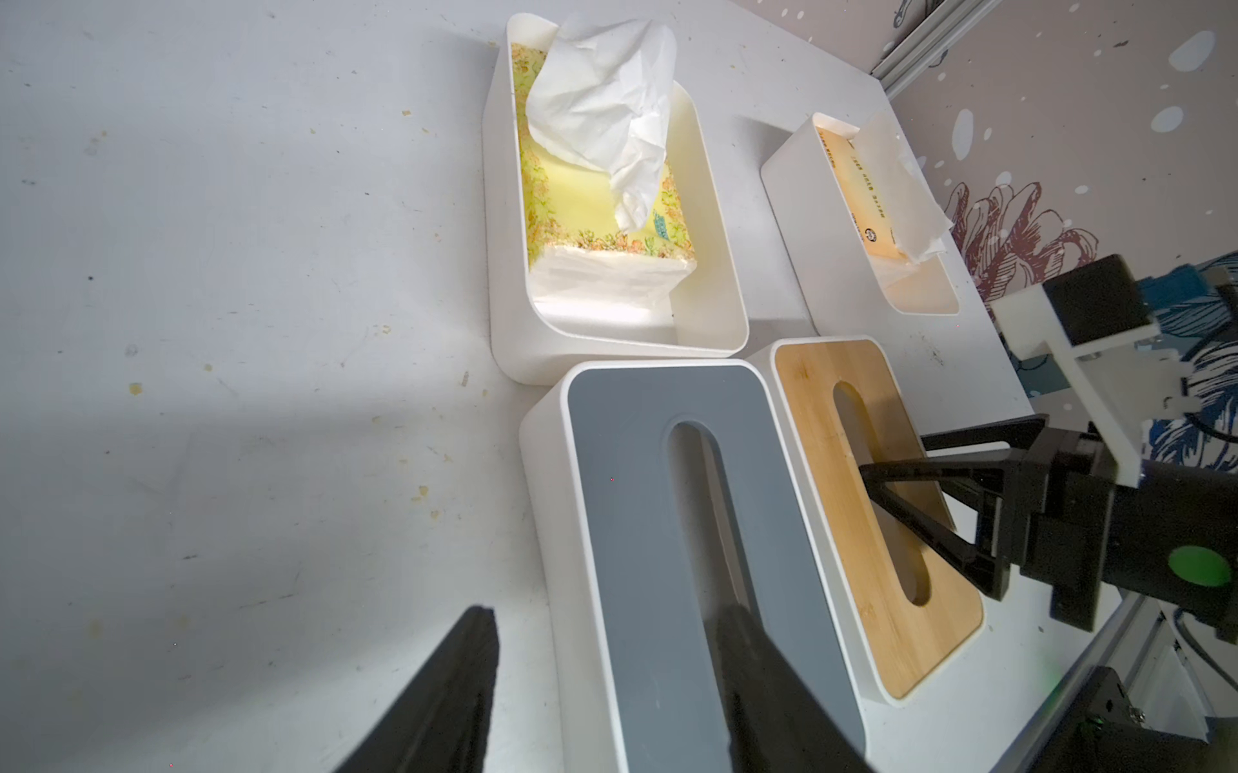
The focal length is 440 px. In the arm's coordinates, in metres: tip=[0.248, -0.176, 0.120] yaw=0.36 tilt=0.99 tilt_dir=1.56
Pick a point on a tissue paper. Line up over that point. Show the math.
Tissue paper: at (599, 95)
Where the gripper would land: (485, 606)
Error right in the image ≈ 0.014 m
Error up in the image ≈ 0.222 m
Image right, in the arm's axes = (cos(yaw), sin(yaw)) = (cos(0.36), sin(0.36)) = (0.936, 0.352)
Image up, in the arm's axes = (-sin(yaw), cos(yaw)) = (-0.352, 0.936)
Move = error right × image right + error up × image up = 0.014 × (0.936, 0.352) + 0.222 × (-0.352, 0.936) = (-0.065, 0.213) m
Goal = tip + move = (0.248, -0.176) + (-0.065, 0.213) = (0.183, 0.037) m
Distance to move = √((-0.065)² + 0.213²) = 0.223 m
Already lined up (within 0.02 m)? 0.223 ≥ 0.02, so no
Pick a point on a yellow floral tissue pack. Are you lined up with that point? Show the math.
Yellow floral tissue pack: at (590, 264)
Where the gripper would land: (485, 606)
Error right in the image ≈ 0.024 m
Error up in the image ≈ 0.145 m
Image right, in the arm's axes = (cos(yaw), sin(yaw)) = (cos(0.36), sin(0.36)) = (0.936, 0.352)
Image up, in the arm's axes = (-sin(yaw), cos(yaw)) = (-0.352, 0.936)
Move = error right × image right + error up × image up = 0.024 × (0.936, 0.352) + 0.145 × (-0.352, 0.936) = (-0.029, 0.144) m
Goal = tip + move = (0.248, -0.176) + (-0.029, 0.144) = (0.219, -0.032) m
Distance to move = √((-0.029)² + 0.144²) = 0.147 m
Lined up (within 0.02 m)? 0.147 ≥ 0.02, so no
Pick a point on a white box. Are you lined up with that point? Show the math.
White box: at (698, 323)
Where the gripper would land: (485, 606)
Error right in the image ≈ 0.106 m
Error up in the image ≈ 0.145 m
Image right, in the arm's axes = (cos(yaw), sin(yaw)) = (cos(0.36), sin(0.36)) = (0.936, 0.352)
Image up, in the arm's axes = (-sin(yaw), cos(yaw)) = (-0.352, 0.936)
Move = error right × image right + error up × image up = 0.106 × (0.936, 0.352) + 0.145 × (-0.352, 0.936) = (0.048, 0.173) m
Goal = tip + move = (0.248, -0.176) + (0.048, 0.173) = (0.296, -0.003) m
Distance to move = √(0.048² + 0.173²) = 0.180 m
Lined up (within 0.02 m)? 0.180 ≥ 0.02, so no
